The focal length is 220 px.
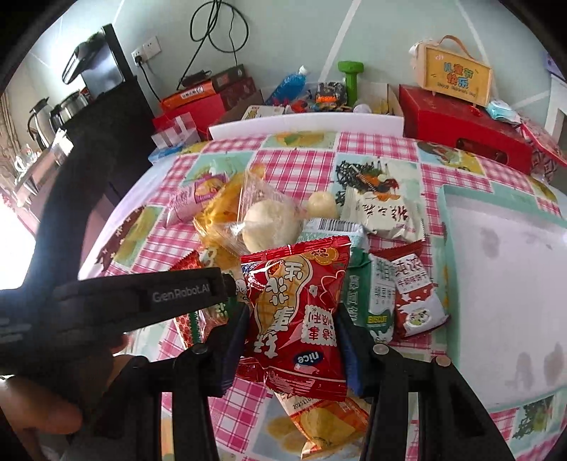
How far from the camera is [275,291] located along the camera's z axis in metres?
0.11

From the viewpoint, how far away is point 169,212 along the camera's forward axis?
0.26 meters

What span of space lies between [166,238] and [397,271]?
0.29m

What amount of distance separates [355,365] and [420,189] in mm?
249

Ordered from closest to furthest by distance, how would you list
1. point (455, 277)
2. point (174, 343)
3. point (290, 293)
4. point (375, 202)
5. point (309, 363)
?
point (309, 363) → point (290, 293) → point (455, 277) → point (174, 343) → point (375, 202)

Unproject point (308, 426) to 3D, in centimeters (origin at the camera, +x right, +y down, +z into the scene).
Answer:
(1.3, 10.9, 10.3)

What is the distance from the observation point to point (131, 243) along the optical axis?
29.3cm

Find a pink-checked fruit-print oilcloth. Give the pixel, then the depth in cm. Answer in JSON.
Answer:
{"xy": [300, 160], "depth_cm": 29.7}

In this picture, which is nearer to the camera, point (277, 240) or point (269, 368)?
point (269, 368)

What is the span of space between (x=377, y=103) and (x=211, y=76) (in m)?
0.46

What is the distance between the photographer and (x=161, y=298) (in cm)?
7.0

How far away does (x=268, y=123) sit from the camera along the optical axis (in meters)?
0.38

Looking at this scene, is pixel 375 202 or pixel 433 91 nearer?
pixel 375 202

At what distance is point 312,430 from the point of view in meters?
0.10

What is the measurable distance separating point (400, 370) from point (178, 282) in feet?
0.30

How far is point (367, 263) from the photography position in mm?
133

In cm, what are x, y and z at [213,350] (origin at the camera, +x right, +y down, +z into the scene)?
(-2.9, 3.9, 7.5)

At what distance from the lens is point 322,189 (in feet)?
0.87
